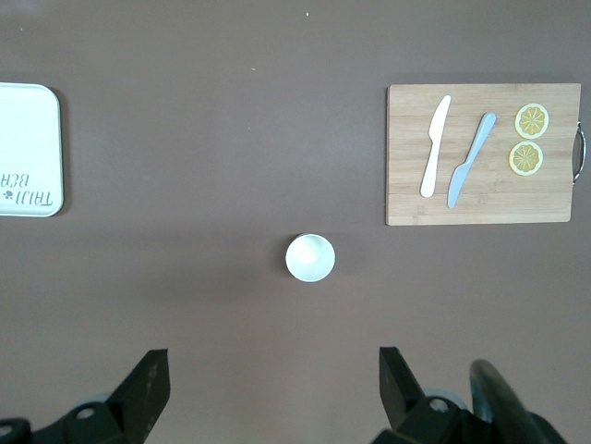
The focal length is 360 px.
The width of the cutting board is 33 centimeters.
